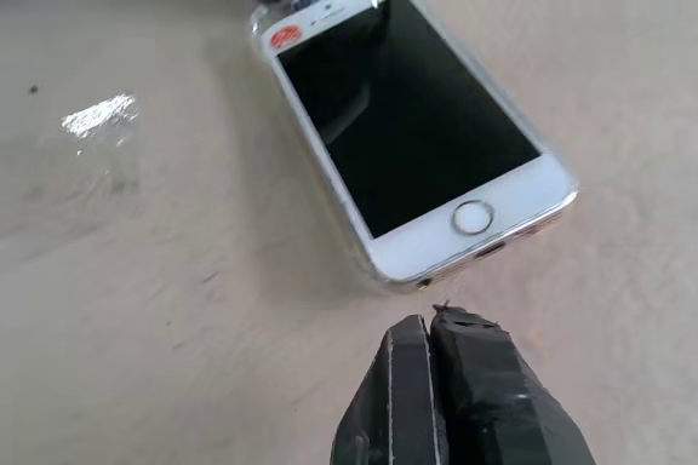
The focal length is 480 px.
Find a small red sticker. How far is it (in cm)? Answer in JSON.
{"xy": [286, 35], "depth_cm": 17.1}
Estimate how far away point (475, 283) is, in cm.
13.3
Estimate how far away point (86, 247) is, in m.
0.160
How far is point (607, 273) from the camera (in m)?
0.129
